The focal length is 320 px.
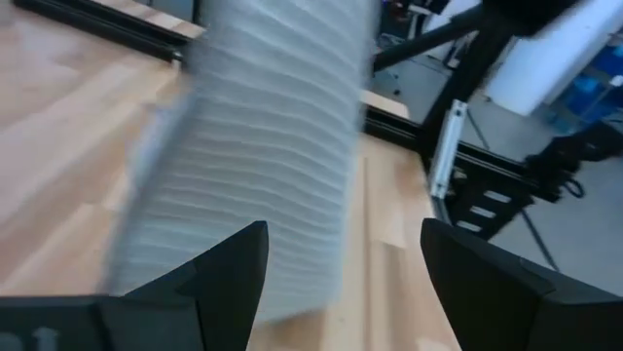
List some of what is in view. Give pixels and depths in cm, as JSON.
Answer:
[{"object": "hanging cloth", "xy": [263, 155], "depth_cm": 13.9}]

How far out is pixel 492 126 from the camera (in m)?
3.318

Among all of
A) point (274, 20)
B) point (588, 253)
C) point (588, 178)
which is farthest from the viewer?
point (588, 178)

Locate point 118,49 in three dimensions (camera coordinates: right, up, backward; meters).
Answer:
(-0.296, 0.195, -0.471)

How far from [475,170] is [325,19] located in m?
0.507

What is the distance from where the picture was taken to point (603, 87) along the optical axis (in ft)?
11.410

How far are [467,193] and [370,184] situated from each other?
0.252 m

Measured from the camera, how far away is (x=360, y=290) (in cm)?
29.6

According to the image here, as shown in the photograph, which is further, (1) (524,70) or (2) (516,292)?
(1) (524,70)

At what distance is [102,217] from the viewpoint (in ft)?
0.863

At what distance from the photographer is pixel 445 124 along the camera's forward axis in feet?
1.586

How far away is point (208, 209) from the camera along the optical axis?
14.1 cm

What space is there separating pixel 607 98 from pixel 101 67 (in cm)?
466.7

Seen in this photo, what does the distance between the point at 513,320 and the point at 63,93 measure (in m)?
0.461

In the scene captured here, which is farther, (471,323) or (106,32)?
(106,32)

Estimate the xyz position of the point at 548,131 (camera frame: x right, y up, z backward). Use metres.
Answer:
(2.909, 0.591, -3.874)

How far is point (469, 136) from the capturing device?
2937 mm

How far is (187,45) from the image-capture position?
0.499 meters
